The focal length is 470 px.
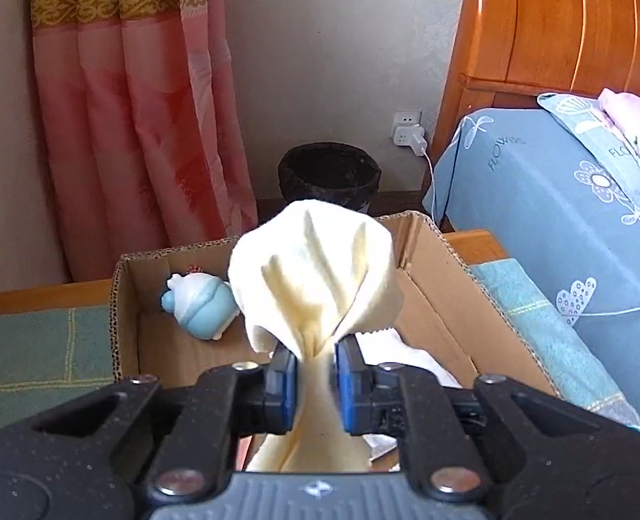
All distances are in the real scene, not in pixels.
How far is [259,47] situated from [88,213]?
591 mm

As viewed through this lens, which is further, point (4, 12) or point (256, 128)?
point (256, 128)

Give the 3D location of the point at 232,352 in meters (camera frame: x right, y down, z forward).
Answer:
(-0.065, 0.069, 0.342)

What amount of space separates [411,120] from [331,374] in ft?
4.131

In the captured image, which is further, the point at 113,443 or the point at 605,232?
the point at 605,232

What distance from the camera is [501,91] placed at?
1073 millimetres

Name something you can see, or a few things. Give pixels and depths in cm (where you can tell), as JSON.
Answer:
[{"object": "blue flowered sheet", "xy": [605, 265], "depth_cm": 70.5}, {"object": "dark round waste bin", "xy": [329, 180]}, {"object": "glossy orange wooden headboard", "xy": [593, 20], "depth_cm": 101.9}]

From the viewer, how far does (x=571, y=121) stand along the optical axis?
39.65 inches

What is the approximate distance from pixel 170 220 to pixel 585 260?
0.743 metres

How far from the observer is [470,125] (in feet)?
3.512

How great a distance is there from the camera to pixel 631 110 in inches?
34.35

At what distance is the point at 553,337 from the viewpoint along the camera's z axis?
394 mm

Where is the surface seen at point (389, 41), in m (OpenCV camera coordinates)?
(0.181, -0.566, 1.112)

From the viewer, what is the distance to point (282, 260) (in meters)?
0.149

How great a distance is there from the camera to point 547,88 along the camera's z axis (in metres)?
1.095

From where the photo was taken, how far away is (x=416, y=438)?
0.072 metres

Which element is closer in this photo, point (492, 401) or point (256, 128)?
point (492, 401)

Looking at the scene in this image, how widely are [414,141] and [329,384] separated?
124.6 centimetres
